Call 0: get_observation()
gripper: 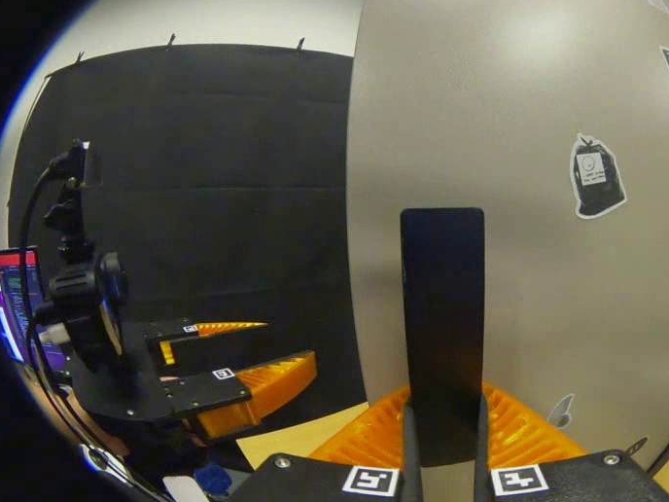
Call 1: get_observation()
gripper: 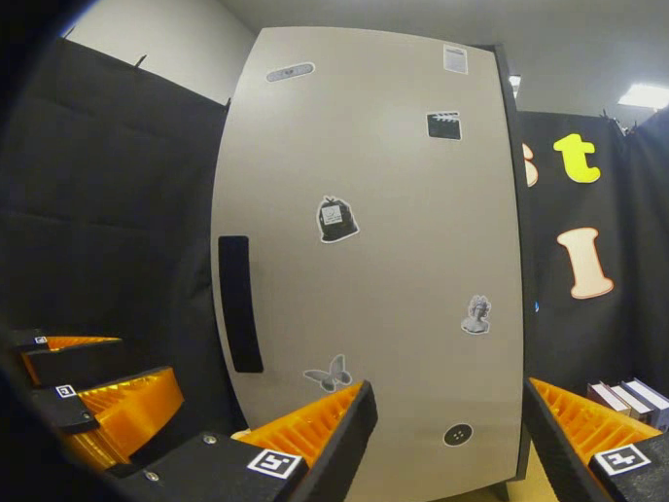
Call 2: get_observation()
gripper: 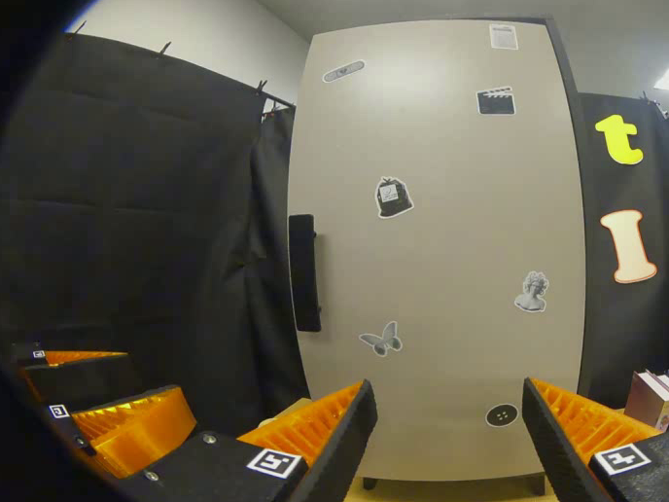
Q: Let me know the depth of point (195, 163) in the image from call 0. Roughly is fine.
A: About 61 cm from the camera.
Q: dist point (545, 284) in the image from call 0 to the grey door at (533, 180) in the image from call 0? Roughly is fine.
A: That's roughly 5 cm.
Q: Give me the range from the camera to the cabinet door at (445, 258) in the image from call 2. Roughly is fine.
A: Approximately 24 cm.
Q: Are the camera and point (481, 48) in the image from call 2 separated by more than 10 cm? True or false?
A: true
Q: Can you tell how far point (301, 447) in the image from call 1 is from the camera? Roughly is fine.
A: It's roughly 9 cm from the lens.
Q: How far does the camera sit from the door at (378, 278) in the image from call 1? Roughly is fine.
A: Approximately 24 cm.
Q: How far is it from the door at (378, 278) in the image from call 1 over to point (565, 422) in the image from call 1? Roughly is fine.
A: 18 cm
